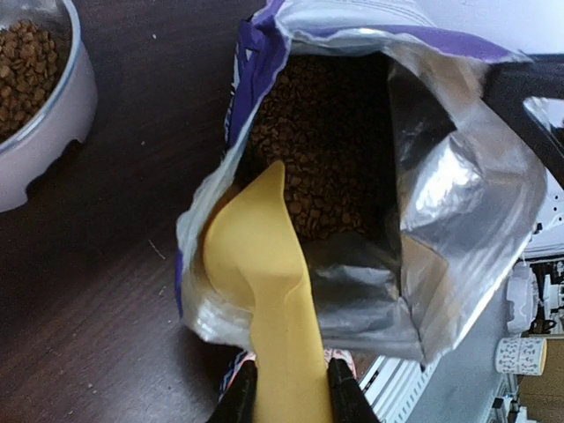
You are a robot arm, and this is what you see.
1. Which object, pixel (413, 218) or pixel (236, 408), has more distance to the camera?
pixel (413, 218)
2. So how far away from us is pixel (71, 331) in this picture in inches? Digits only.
6.2
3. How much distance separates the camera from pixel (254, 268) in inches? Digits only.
4.5
